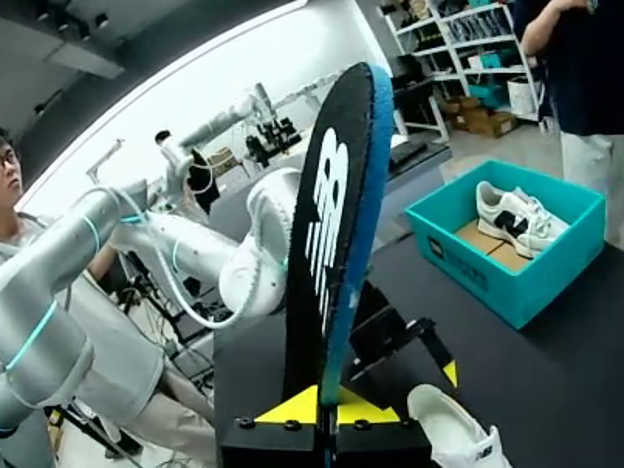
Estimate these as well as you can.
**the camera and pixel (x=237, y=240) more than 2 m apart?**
Nope

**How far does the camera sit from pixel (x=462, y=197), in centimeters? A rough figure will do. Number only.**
78

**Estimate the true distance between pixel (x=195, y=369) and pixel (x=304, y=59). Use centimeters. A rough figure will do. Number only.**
417

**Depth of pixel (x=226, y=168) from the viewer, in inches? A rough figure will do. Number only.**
171

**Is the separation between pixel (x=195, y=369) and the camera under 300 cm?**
Yep

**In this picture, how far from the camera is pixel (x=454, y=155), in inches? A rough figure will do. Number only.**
123

